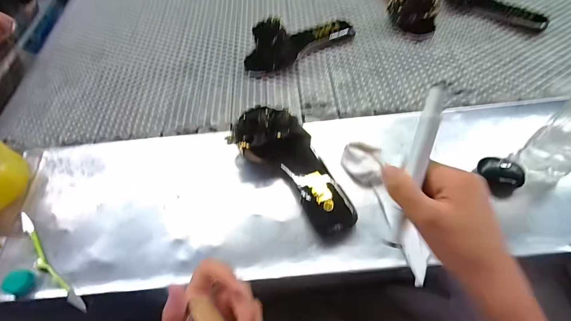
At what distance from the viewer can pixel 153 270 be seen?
1.352 ft

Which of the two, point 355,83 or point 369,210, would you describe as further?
point 355,83

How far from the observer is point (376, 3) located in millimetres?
760

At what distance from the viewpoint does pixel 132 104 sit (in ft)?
2.066

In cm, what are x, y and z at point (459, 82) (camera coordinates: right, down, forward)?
(33.6, -15.0, 59.9)

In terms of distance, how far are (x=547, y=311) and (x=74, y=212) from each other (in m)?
1.394

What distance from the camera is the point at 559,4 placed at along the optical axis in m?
0.717

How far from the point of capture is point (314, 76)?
630 mm

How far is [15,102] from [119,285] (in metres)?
0.573

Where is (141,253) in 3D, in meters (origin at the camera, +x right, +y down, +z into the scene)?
(-0.196, 0.127, 0.423)

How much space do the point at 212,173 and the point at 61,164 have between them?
0.252 meters

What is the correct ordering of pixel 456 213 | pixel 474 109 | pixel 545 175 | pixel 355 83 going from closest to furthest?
pixel 456 213 → pixel 545 175 → pixel 474 109 → pixel 355 83

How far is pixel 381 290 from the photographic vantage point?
450mm

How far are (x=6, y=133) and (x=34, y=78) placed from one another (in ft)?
0.521

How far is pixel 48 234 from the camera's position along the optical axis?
1.472 feet

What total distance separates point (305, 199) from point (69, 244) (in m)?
0.338

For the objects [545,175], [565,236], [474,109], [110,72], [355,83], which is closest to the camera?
[565,236]

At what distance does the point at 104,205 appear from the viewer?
0.469m

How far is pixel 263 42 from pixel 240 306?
483mm

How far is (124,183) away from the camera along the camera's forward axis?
0.490m

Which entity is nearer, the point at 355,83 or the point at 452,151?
the point at 452,151

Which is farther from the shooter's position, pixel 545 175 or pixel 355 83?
pixel 355 83

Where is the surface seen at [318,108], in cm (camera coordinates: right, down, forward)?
(6.2, -9.7, 57.9)
